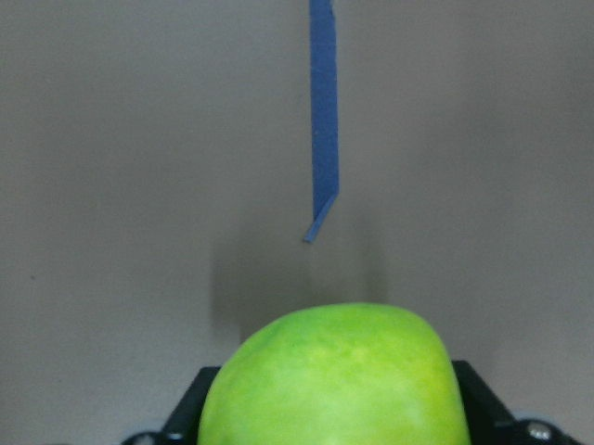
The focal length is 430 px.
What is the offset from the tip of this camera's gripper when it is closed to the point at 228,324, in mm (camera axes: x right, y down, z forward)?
(-39, -20, 3)

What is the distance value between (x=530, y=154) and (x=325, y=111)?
7.8 centimetres

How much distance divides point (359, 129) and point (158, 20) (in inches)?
3.49

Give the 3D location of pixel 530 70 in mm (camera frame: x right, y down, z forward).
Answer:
(85, -56, 160)

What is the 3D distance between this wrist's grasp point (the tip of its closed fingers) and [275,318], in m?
0.03

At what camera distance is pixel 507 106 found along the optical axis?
0.16 metres

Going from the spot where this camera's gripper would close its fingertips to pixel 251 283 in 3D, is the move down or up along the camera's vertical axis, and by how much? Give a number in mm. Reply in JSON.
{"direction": "up", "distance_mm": 36}

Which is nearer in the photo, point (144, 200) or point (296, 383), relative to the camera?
point (296, 383)

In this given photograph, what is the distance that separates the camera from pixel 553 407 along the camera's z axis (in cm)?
15.7

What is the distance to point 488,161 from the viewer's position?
160mm

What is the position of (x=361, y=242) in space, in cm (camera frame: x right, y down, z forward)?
(2.2, 0.9, 16.1)

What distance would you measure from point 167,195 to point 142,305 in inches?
1.71

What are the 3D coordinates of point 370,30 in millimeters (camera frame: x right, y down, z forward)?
(26, -72, 162)

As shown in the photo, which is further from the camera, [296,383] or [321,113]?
[321,113]

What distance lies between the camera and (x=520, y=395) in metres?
0.16

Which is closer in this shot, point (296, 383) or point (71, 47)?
point (296, 383)

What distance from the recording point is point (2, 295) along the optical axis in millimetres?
167

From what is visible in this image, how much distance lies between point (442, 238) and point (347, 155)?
4.7cm

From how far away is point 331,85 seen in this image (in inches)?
6.40

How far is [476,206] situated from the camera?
0.524 feet

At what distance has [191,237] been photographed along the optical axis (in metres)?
0.16

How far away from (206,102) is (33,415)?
0.14m

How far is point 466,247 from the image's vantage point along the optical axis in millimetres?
160

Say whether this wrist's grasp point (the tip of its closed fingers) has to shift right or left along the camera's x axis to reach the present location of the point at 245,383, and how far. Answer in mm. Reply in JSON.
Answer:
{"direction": "left", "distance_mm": 26}

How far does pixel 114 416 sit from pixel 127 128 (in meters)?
0.11
